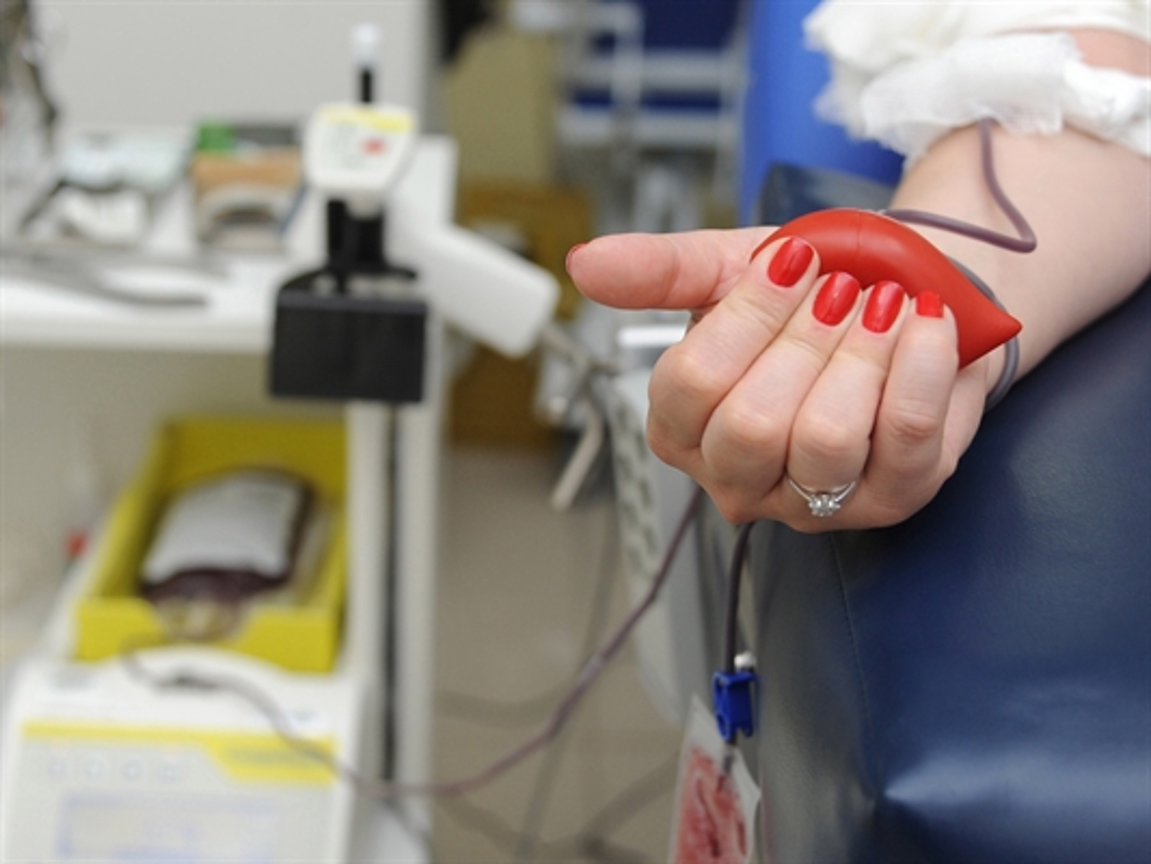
Could you tell me whether the blue plastic clip would fit into a gap 3.3 centimeters wide?

yep

What distance separates the silver ring @ (x=823, y=497) from the red stress ball @ (x=903, y=266)? No need to be exact.

8 centimeters

Tell me the actual length of the blue plastic clip. No need to be exact.

3 centimeters

how long the silver ring @ (x=823, y=497) in real life
No need to be exact.

2 centimeters

